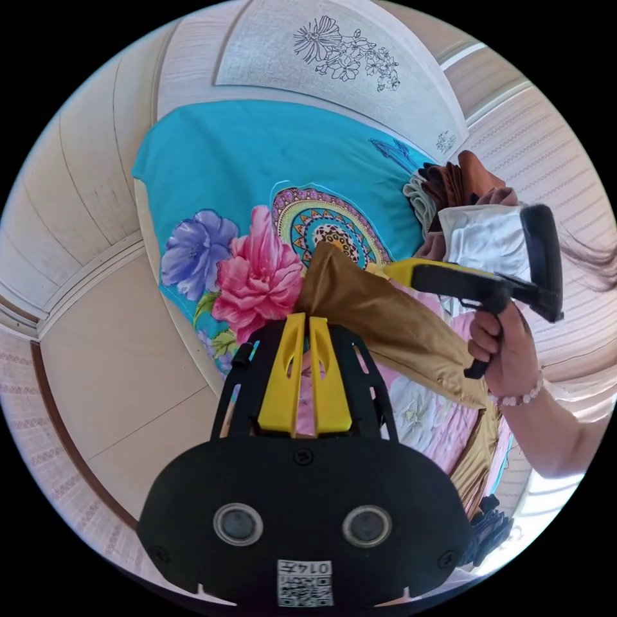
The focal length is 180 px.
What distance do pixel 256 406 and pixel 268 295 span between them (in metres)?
0.129

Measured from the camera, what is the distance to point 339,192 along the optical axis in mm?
266

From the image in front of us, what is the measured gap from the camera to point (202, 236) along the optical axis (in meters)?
0.168

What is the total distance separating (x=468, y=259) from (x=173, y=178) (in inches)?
18.89

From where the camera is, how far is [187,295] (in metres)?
0.174

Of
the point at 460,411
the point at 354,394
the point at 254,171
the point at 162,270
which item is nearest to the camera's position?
the point at 354,394

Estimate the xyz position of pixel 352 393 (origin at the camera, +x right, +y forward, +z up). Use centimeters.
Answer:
(1.8, 7.2, -3.3)

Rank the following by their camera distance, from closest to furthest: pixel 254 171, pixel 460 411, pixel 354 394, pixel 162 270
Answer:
1. pixel 354 394
2. pixel 162 270
3. pixel 254 171
4. pixel 460 411

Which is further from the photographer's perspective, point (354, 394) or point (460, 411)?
point (460, 411)

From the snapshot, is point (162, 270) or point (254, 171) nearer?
point (162, 270)

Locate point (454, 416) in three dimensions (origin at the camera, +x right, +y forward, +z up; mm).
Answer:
(262, 232, -184)

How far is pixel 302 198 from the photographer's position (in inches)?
8.94

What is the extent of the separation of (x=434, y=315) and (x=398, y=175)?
45.6 centimetres

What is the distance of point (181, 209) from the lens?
16.7 centimetres

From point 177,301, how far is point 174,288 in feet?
0.056

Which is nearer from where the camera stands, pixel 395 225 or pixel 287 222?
pixel 287 222

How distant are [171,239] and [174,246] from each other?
0.012 metres

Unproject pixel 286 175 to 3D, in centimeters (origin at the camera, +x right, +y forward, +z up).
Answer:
(-3.5, 22.3, 20.8)

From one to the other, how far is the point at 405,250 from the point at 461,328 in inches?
8.89

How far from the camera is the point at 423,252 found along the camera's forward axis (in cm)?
30.3

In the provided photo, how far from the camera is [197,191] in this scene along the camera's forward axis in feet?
0.568

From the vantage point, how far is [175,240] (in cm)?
16.3

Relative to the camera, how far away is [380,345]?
0.195 m
